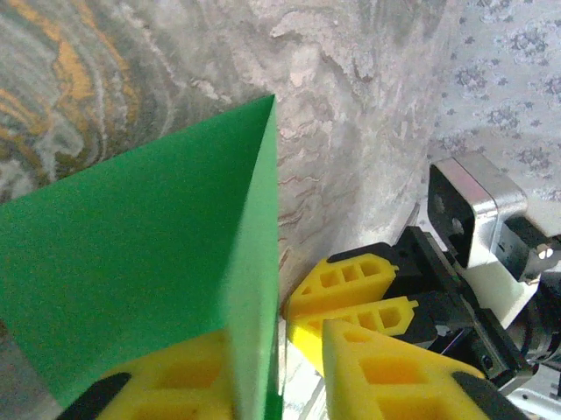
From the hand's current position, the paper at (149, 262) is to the left.
